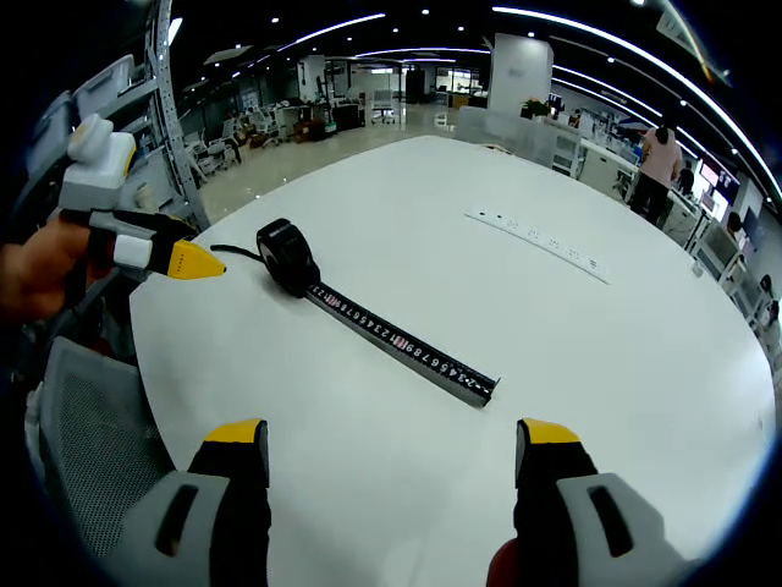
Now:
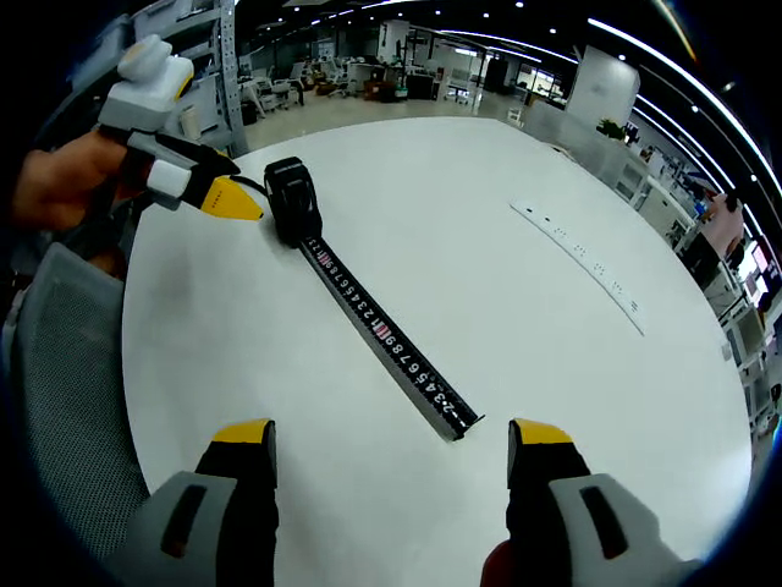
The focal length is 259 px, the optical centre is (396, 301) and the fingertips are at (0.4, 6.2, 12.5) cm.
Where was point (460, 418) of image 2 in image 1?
[483, 387]
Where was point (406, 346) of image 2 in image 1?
[423, 348]
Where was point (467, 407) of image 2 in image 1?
[485, 378]
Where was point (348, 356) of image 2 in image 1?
[380, 370]
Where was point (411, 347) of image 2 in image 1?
[427, 347]
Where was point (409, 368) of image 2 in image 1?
[432, 364]
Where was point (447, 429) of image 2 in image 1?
[476, 398]
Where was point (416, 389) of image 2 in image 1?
[442, 377]
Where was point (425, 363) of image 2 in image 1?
[442, 356]
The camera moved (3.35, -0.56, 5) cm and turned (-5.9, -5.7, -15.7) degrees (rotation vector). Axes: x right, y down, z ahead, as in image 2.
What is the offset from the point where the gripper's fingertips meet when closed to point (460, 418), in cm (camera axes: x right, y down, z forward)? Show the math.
Same point in image 1: (483, 387)
Lens distortion: small
Corrected for the turn = (483, 387) rotated by (5.9, 5.7, 15.7) degrees = (486, 385)
Disparity in y = 385 - 418 = -33 px
Pixels from centre = 385 - 301 = 84 px
Depth = (focal length * move down - pixels from centre * move ahead) / disparity = (259 * (-0.56) - 84 * 5) / (-33) = (-145.04 - 420) / (-33) = -565.04 / (-33) = 17.1 cm
Right of the camera ≈ 4.7 cm
Down from the camera ≈ 8.5 cm
From the fingertips = (right, down, depth) - fingertips = (4.7, 8.5, 17.1) - (0.4, 6.2, 12.5) = (4.3, 2.3, 4.6) cm
Between the fingers? no
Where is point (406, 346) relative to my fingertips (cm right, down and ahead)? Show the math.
Same point in image 1: (423, 348)
Lens distortion: small
Corrected for the turn = (423, 348) rotated by (5.9, 5.7, 15.7) degrees = (438, 331)
Disparity in x = 438 - 406 = 32 px
Pixels from centre = 438 - 396 = 42 px
Depth = (focal length * move right - pixels from centre * move ahead) / disparity = (259 * 3.35 - 42 * 5) / 32 = (867.65 - 210) / 32 = 657.65 / 32 = 20.6 cm
Right of the camera = (x - centre x) * depth / focal length = (406 - 396) * 20.6 / 259 = 0.8 cm
Down from the camera = (y - centre y) * depth / focal length = (346 - 301) * 20.6 / 259 = 3.6 cm
From the fingertips = (right, down, depth) - fingertips = (0.8, 3.6, 20.6) - (0.4, 6.2, 12.5) = (0.4, -2.6, 8.1) cm
Between the fingers? no
